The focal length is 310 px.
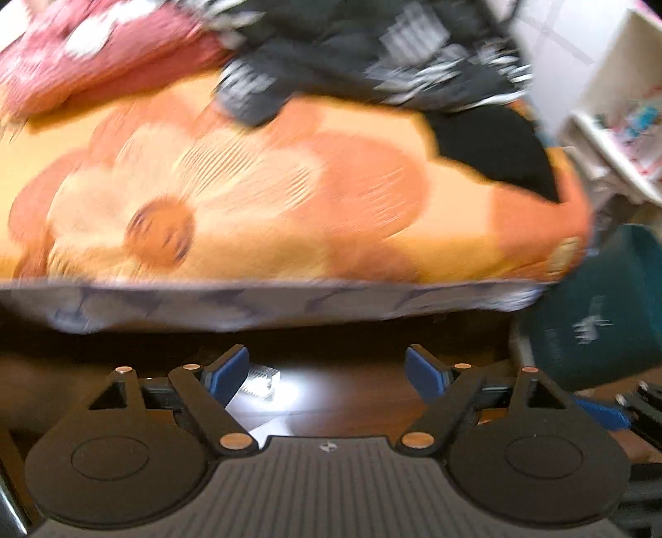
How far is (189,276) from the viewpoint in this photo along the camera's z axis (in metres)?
0.29

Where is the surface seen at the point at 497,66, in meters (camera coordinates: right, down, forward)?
(0.286, -0.354, 0.376)

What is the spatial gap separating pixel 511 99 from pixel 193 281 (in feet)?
1.71

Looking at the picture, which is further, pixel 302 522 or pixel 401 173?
pixel 401 173

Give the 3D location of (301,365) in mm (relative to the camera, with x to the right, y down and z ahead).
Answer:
(-56, 185, 623)

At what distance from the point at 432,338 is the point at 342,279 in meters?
0.45

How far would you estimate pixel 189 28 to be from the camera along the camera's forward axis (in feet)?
0.99

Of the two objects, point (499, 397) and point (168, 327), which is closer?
point (499, 397)

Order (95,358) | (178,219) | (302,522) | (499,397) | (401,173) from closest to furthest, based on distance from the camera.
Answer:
(302,522) → (499,397) → (178,219) → (401,173) → (95,358)

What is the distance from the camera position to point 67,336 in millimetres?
556

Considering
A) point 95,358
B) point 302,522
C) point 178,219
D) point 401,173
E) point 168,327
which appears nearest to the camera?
point 302,522

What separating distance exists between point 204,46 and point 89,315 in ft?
1.36

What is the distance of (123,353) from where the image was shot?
569 millimetres

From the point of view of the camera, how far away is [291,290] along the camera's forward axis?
33.1cm

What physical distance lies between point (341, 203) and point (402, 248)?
0.255 ft

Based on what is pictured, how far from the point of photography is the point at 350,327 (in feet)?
2.21

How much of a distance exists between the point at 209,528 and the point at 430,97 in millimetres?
482

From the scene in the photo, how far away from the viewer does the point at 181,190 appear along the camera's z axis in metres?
0.29

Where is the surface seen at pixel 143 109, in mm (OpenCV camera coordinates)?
(-269, -243, 344)

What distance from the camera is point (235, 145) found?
1.089 ft

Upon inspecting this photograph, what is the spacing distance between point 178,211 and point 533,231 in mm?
430

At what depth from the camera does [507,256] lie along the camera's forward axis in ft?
1.14

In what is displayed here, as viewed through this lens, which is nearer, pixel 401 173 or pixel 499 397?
pixel 499 397
